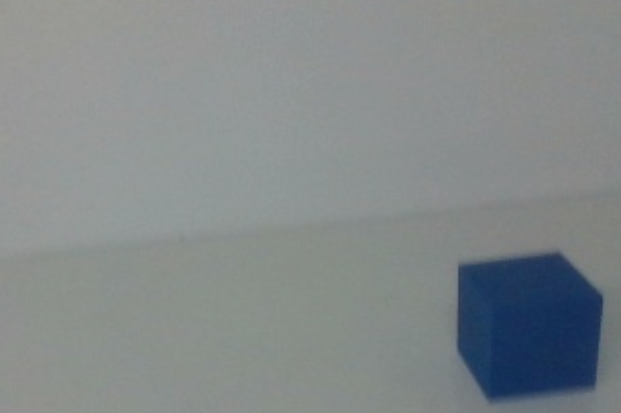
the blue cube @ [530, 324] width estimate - 0.07 m
